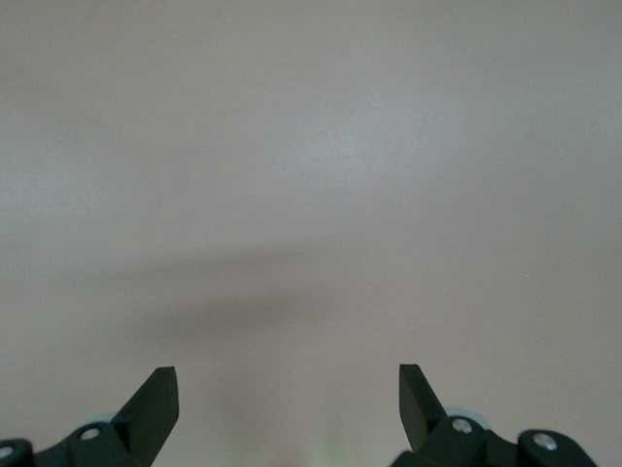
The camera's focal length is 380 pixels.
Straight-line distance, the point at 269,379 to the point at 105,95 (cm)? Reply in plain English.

The vector from the point at 269,379 to the point at 105,95 has a length of 56.7 cm.

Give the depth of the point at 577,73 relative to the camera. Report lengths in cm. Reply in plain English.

The scene depth at the point at 577,73 is 61.6 cm.

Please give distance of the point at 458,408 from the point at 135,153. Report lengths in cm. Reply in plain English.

The point at 458,408 and the point at 135,153 are 73.6 cm apart.

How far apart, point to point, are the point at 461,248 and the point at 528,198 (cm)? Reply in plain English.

The real-world distance between the point at 461,248 and the point at 528,198 is approximately 14.2 cm.

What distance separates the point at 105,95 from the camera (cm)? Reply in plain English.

The z-distance from the camera to the point at 105,95 is 62.0 cm.

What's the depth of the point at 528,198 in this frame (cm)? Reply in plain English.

The range from the camera to the point at 528,198 is 64.4 cm.

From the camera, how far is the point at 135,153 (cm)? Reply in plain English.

The point at 135,153 is at a depth of 63.3 cm.

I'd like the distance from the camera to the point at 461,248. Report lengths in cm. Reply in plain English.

As far as I can tell, the point at 461,248 is 65.6 cm from the camera.

